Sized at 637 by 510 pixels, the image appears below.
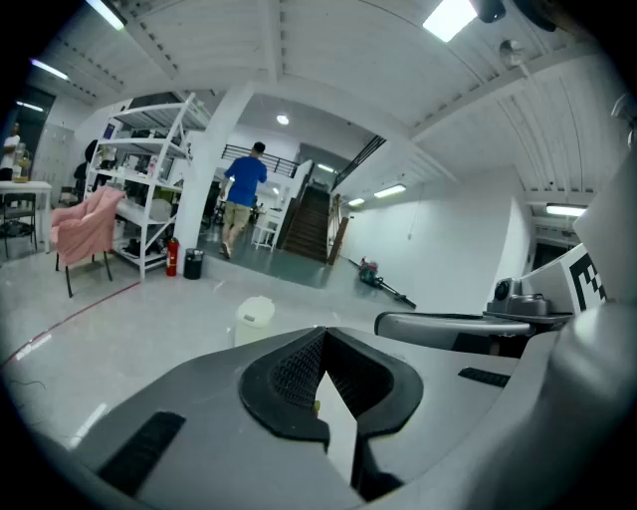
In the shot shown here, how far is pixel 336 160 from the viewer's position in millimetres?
7070

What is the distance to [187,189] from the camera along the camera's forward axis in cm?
132.2

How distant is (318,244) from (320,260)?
1.902 ft

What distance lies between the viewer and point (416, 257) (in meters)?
2.662

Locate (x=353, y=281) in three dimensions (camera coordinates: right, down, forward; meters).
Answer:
(0.645, 0.535, 2.918)

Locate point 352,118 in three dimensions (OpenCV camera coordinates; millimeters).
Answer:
(418, -1811, 1570)

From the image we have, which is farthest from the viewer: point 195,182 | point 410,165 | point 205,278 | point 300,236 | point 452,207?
point 300,236

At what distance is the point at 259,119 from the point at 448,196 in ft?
25.947

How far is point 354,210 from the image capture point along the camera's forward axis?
627.7 centimetres

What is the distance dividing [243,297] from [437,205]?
3476 millimetres

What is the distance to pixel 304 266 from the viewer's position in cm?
281.7

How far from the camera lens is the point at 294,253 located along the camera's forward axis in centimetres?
362.5

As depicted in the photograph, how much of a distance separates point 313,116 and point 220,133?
5.886 metres

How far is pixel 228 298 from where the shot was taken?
4.850ft

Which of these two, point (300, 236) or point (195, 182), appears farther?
point (300, 236)

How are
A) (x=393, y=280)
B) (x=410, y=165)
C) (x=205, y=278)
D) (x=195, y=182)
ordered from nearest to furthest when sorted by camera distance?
(x=195, y=182) → (x=205, y=278) → (x=410, y=165) → (x=393, y=280)

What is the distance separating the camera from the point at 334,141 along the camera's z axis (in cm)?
623.6

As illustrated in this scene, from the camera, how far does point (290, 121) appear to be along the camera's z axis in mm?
5404

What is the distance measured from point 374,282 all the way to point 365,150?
3.889m

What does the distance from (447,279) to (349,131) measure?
6.965 m

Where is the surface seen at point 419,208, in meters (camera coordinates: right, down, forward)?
(2.108, -0.985, 2.831)

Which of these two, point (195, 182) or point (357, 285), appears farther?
point (357, 285)

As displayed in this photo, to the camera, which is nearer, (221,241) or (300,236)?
(221,241)
